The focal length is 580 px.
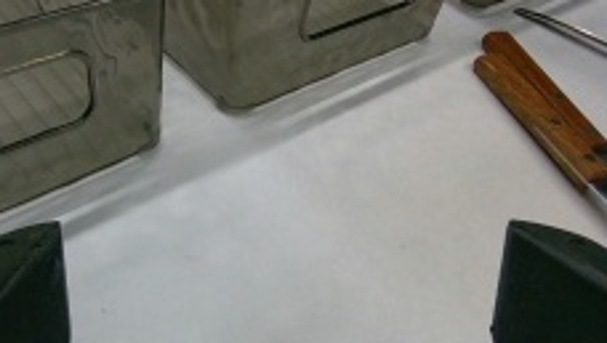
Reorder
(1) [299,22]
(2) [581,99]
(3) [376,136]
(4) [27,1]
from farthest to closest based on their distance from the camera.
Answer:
(2) [581,99], (4) [27,1], (3) [376,136], (1) [299,22]

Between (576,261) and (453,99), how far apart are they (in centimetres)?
24.0

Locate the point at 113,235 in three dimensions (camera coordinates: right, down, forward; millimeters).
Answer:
(-72, 24, 211)

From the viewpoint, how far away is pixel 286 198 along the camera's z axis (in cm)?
24.1

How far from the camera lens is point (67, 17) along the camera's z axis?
0.574 ft

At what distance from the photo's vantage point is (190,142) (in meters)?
0.255

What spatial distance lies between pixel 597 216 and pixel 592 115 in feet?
0.259

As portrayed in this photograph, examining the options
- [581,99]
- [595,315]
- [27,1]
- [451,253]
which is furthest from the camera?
[581,99]

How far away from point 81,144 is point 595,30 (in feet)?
1.102

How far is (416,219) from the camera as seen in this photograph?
24.7 cm

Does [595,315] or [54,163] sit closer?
[595,315]

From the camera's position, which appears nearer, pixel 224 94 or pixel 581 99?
pixel 224 94

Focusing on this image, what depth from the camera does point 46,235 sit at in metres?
0.087

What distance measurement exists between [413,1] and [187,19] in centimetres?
12.0

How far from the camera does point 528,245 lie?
0.090 metres

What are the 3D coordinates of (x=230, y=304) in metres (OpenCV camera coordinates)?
(-0.026, 0.047, 0.199)

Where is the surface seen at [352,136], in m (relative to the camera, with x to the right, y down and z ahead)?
(0.022, -0.016, 0.277)

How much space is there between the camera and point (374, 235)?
0.236m

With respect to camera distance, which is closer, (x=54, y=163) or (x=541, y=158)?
(x=54, y=163)

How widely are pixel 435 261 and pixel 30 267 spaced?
18.1cm

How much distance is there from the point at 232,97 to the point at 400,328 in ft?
0.414

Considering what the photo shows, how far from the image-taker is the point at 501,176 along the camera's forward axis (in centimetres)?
27.7

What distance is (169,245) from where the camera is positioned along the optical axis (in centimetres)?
21.2
